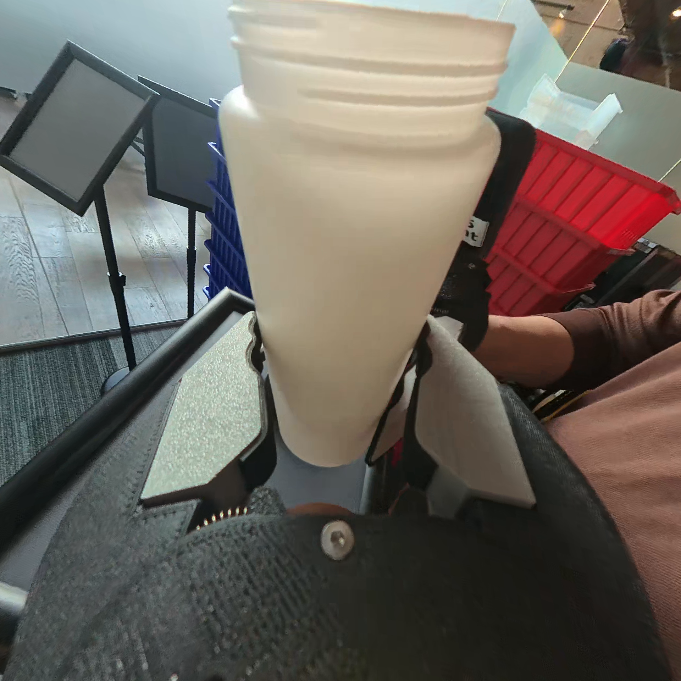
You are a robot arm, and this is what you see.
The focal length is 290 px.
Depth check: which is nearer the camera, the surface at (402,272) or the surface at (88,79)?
surface at (402,272)
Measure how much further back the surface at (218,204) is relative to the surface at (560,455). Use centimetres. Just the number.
73.1
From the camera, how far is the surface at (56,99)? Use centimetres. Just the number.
62.3
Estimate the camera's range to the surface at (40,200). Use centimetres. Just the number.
188.6
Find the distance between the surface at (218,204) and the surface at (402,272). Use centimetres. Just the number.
88.1
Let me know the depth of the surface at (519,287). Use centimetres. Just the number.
57.8
